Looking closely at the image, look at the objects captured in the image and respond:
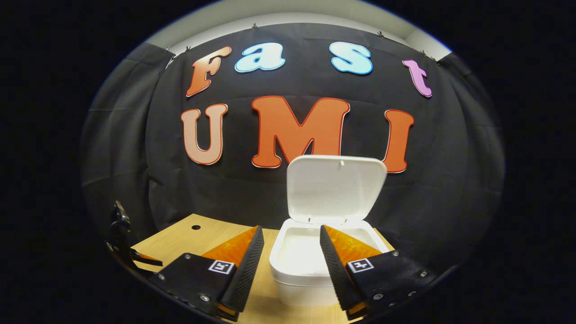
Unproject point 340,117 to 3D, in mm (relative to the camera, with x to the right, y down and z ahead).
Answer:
(173, -187, 435)

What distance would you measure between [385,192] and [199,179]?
86.7 cm

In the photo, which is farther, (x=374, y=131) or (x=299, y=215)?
(x=374, y=131)

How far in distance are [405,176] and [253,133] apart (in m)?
0.652

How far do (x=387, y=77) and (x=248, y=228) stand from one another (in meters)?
1.019

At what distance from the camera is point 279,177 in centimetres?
54.2

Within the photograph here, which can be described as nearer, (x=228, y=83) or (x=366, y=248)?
(x=366, y=248)

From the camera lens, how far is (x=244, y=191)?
23.31 inches

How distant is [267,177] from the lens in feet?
1.803

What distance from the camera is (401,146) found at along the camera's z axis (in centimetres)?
43.0

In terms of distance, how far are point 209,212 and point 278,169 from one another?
516mm

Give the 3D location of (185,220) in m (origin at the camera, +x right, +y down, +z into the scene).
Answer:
(-0.608, 0.362, 0.620)

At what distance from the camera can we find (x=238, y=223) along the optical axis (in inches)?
26.77

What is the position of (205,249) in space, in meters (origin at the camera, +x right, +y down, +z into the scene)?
(-0.361, 0.406, 0.437)

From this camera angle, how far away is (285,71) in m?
0.412

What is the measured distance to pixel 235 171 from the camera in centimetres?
56.4

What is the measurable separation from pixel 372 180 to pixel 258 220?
1.865ft

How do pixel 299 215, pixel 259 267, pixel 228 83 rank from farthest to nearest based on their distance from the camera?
pixel 228 83, pixel 259 267, pixel 299 215

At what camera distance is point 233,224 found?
68.6cm

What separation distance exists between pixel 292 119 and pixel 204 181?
523 mm

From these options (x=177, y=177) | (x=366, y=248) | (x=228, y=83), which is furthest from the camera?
(x=177, y=177)

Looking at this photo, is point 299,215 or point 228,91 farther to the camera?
point 228,91

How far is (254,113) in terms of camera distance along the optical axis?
47.0cm
